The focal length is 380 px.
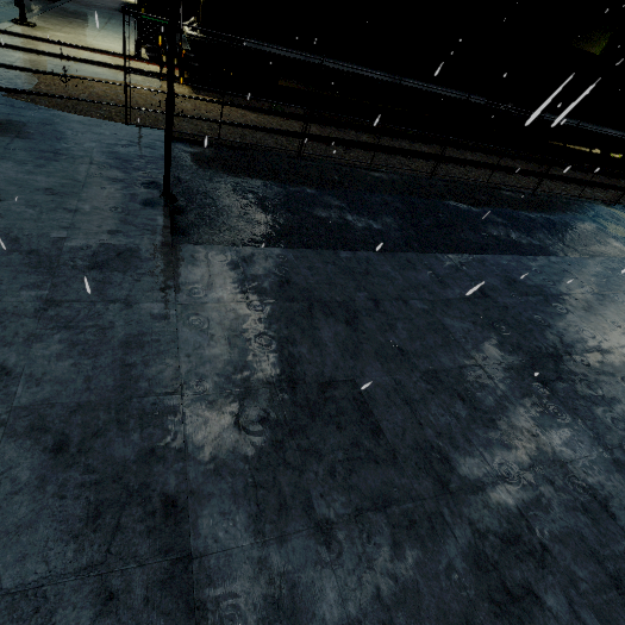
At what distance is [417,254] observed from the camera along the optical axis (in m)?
6.72

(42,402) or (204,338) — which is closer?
(42,402)

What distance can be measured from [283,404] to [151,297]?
1921mm

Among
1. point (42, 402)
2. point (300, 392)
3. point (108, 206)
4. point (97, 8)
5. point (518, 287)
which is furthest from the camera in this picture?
point (97, 8)

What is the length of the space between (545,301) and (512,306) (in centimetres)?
87

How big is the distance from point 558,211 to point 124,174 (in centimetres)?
1225

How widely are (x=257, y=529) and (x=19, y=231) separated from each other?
14.3 ft

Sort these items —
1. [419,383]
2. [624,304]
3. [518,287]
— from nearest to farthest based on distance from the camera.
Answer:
[419,383], [518,287], [624,304]

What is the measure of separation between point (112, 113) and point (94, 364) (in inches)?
292

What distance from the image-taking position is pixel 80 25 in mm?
16077

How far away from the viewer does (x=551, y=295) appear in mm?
6819

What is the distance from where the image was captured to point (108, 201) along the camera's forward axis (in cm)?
539

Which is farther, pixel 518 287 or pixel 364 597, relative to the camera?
pixel 518 287

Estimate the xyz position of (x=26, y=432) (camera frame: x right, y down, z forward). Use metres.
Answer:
(-2.09, 0.88, 2.68)

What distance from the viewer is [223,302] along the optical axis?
4349 mm

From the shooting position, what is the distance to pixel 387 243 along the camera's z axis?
7701 mm

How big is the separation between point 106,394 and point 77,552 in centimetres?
117

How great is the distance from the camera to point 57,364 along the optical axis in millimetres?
3164

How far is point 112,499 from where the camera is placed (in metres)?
2.53

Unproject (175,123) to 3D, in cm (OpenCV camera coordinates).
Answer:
(-326, -450, 871)

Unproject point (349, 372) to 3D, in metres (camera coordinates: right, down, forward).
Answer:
(0.38, 0.62, 4.06)

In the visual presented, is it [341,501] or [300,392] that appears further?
[300,392]

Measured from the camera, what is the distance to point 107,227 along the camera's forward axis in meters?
4.88
